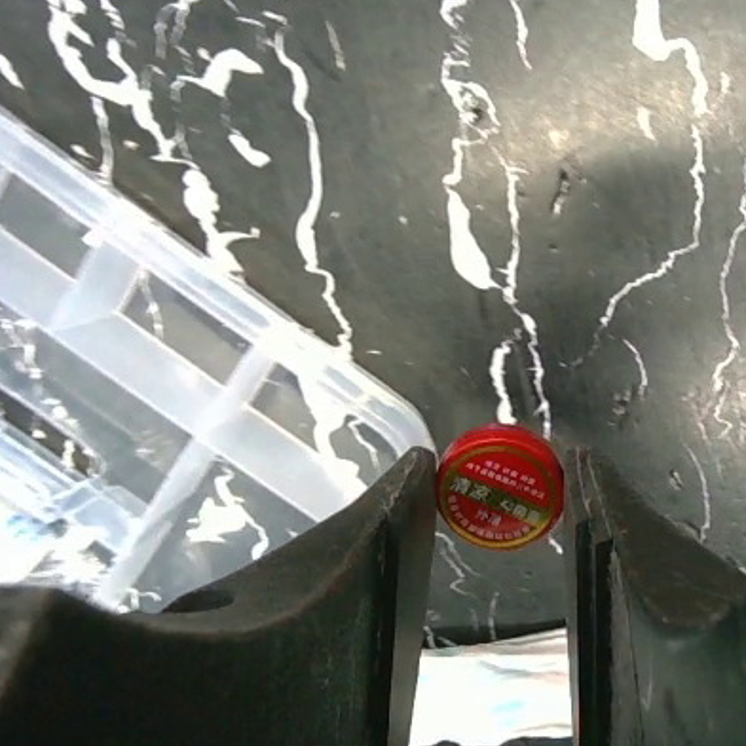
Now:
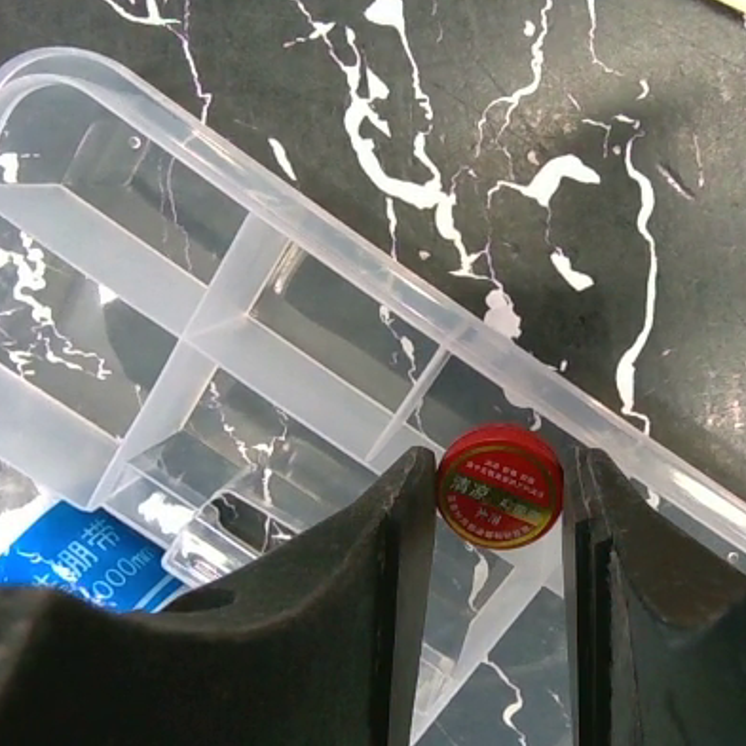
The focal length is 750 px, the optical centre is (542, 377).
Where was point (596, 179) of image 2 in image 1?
[259, 69]
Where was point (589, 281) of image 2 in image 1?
[266, 157]
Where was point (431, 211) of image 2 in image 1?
[130, 107]
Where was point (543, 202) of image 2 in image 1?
[218, 92]
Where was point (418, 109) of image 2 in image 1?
[105, 18]
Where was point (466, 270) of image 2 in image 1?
[166, 155]
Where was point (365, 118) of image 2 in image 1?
[69, 31]
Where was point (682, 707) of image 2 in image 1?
on the gripper
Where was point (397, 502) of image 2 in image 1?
on the gripper
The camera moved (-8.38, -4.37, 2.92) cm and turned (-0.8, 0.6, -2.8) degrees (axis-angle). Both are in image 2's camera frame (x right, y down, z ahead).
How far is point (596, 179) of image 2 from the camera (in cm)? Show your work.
Match in image 1: (259, 69)
Lens distortion: small
Corrected for the turn = (259, 69) rotated by (0.8, -0.6, 2.8) degrees = (264, 42)
Shift in x = 264 - 596 = -332 px
Pixels from centre = 264 - 542 = -278 px
Depth = (focal length · move right - pixels from centre · move ahead) / shift = (750 · (-8.38) - (-278) · 2.92) / (-332) = (-6285 - (-811.76)) / (-332) = -5473.24 / (-332) = 16.5 cm
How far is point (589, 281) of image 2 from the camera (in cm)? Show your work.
Match in image 1: (266, 157)
Lens distortion: small
Corrected for the turn = (266, 157) rotated by (0.8, -0.6, 2.8) degrees = (267, 131)
Shift in x = 267 - 589 = -322 px
Pixels from centre = 267 - 542 = -275 px
Depth = (focal length · move right - pixels from centre · move ahead) / shift = (750 · (-8.38) - (-275) · 2.92) / (-322) = (-6285 - (-803)) / (-322) = -5482 / (-322) = 17.0 cm
